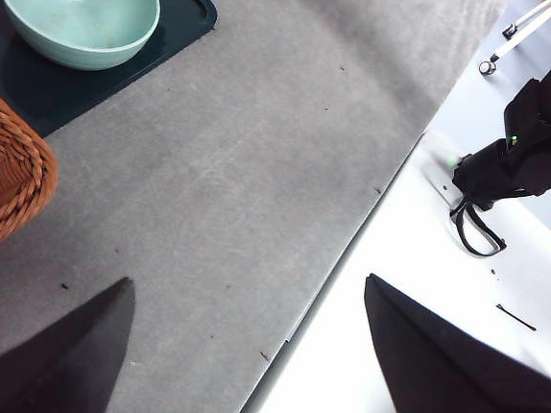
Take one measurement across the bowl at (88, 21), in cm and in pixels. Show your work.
Physical size ≈ 11.4 cm
Edges: (7, 11), (159, 11)
Size in the image = 159 - 7 = 152 px
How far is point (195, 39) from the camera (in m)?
0.449
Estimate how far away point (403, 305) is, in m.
0.100
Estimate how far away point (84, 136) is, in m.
0.357
